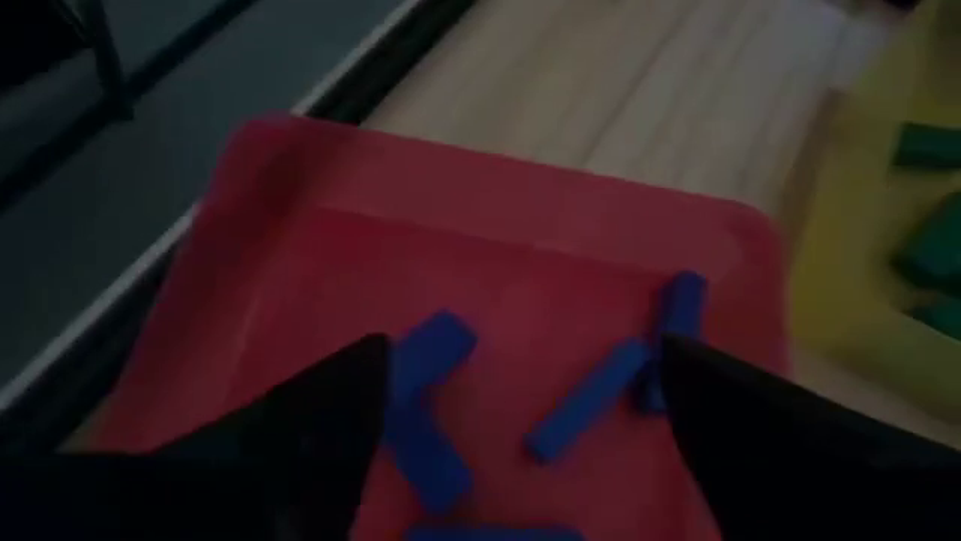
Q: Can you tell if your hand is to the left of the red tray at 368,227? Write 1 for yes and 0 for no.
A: 0
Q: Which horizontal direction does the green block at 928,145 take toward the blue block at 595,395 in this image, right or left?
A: left
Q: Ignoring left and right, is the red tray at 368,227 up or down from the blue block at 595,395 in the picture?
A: up
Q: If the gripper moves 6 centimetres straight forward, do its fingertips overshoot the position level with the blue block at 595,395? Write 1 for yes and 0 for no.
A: 0
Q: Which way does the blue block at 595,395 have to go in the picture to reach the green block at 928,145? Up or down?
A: up
